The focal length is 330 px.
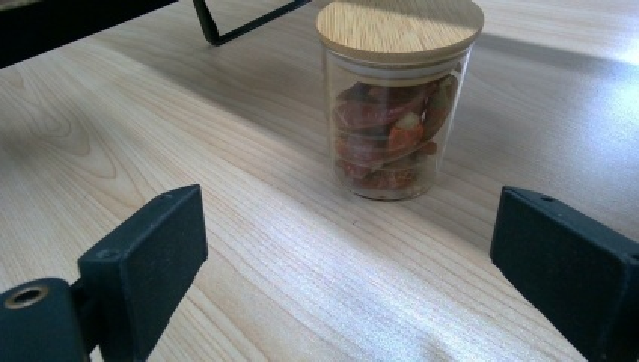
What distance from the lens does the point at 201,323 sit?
5.10 inches

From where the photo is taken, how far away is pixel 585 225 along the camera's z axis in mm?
67

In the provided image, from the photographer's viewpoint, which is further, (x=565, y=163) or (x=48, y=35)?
(x=48, y=35)

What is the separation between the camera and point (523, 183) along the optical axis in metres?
0.161

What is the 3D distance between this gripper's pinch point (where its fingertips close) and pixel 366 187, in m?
0.049

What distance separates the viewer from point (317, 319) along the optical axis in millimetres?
126

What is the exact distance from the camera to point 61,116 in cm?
24.6

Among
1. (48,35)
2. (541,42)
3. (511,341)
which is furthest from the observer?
(48,35)

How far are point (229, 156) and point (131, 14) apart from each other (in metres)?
0.336

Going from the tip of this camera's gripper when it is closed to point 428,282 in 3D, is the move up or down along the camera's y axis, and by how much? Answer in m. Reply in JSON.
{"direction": "down", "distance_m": 0.034}

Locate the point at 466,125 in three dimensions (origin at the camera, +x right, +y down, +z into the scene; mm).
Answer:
(88, -33, 195)

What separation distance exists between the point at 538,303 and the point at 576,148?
139 mm

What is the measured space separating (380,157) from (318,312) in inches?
2.71

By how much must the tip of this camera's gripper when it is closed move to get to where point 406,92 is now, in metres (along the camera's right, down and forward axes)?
(0.022, -0.038, 0.005)

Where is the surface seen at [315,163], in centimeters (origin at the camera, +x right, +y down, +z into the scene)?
(-0.2, -1.0, 18.5)

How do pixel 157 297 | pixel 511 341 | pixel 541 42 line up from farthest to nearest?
pixel 541 42 → pixel 511 341 → pixel 157 297

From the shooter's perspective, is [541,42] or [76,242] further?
[541,42]

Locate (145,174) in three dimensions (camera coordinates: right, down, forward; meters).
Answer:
(-0.102, -0.004, 0.193)

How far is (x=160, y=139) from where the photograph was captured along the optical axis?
0.214 m

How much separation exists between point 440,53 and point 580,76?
7.19 inches

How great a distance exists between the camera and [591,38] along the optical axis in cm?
25.6

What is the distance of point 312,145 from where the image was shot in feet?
0.642

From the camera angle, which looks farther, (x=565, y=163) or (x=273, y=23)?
(x=273, y=23)

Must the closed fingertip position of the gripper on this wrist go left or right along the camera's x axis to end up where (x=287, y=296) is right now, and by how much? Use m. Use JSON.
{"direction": "left", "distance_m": 0.022}

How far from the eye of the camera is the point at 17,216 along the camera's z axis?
179 mm

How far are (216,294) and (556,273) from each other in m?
0.119

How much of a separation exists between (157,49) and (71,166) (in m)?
0.165
